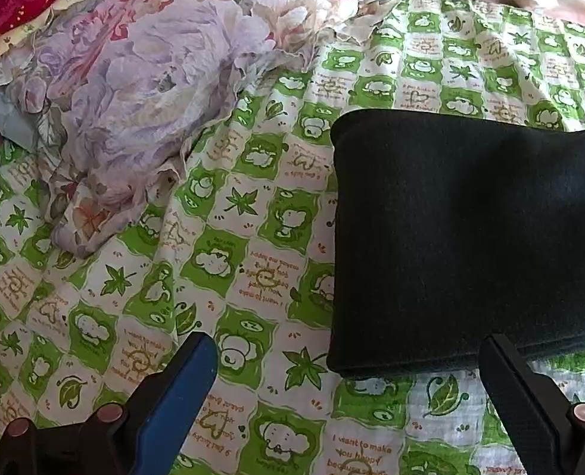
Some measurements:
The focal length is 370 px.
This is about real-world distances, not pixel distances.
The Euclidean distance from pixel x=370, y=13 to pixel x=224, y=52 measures 193 millimeters.
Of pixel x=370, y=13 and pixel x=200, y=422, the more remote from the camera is pixel x=370, y=13.
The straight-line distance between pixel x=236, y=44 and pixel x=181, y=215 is 171 millimeters.
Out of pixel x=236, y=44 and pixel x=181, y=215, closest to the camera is pixel x=181, y=215.
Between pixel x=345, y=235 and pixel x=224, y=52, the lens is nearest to pixel x=345, y=235.
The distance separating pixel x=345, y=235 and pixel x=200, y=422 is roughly 132 millimeters.
